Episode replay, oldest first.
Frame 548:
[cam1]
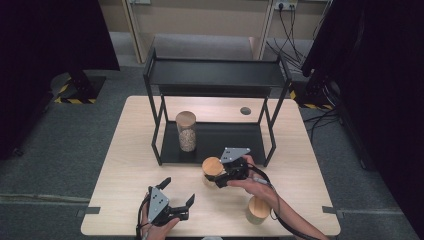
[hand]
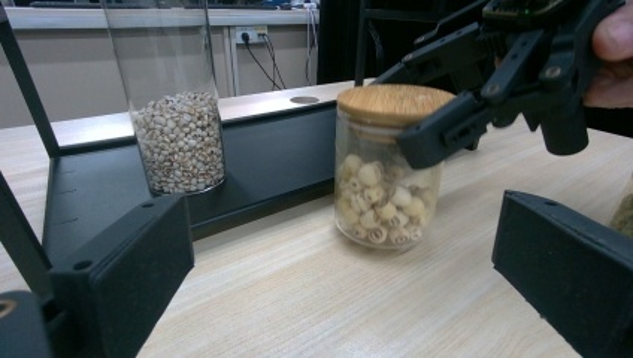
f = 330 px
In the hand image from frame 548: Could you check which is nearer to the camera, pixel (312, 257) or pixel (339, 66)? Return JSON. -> {"estimate": "pixel (312, 257)"}
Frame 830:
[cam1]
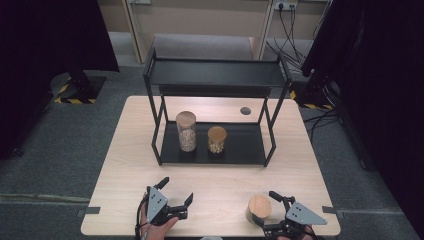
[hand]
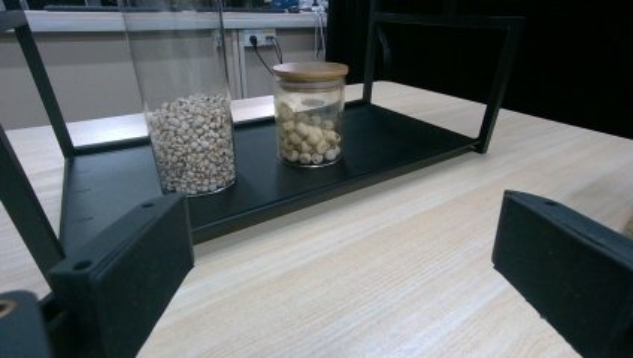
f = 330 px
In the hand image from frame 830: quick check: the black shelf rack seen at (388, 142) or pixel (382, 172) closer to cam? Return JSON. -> {"estimate": "pixel (382, 172)"}
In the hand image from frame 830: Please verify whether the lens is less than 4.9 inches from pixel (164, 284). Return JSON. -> {"estimate": true}
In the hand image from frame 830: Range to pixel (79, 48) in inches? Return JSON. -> {"estimate_in": 54.8}
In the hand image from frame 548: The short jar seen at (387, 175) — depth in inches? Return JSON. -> {"estimate_in": 7.5}
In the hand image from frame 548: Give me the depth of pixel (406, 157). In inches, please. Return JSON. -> {"estimate_in": 7.0}
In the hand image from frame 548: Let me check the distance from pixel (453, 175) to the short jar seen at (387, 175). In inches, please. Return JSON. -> {"estimate_in": 6.9}
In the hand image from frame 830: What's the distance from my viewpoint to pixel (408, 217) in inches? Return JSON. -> {"estimate_in": 10.6}
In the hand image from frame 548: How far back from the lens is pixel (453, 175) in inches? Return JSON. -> {"estimate_in": 13.2}
